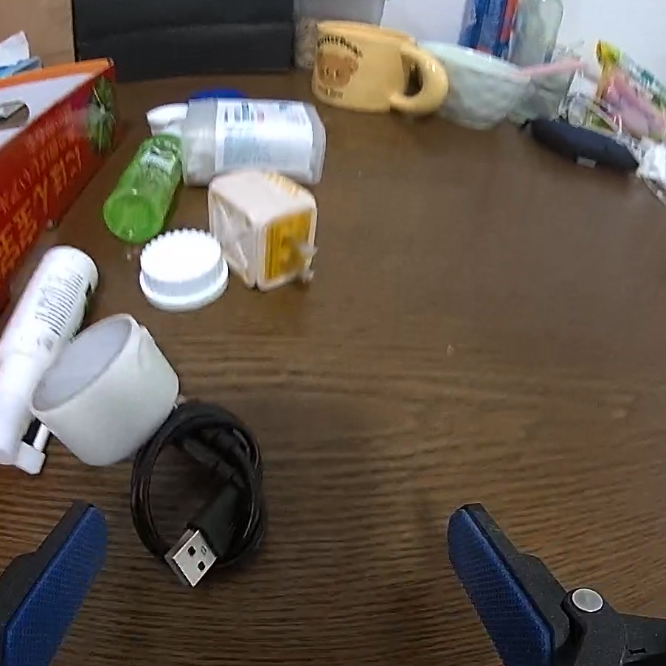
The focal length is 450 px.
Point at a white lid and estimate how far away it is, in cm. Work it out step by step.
Pixel: (184, 268)
Edges: (140, 270), (229, 270)
Span in the image = 229 − 140 = 89 px
Physical span ≈ 3.9 cm
Depth = focal length × physical span ÷ span in the image = 450 × 3.9 ÷ 89 = 19.7 cm
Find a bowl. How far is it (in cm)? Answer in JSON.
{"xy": [479, 84], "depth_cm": 31.5}
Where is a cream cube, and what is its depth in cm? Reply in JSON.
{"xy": [265, 228], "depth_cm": 17.3}
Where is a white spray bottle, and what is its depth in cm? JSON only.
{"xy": [40, 349], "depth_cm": 14.9}
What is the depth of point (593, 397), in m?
0.170
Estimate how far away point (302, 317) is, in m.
0.191
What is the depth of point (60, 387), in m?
0.131
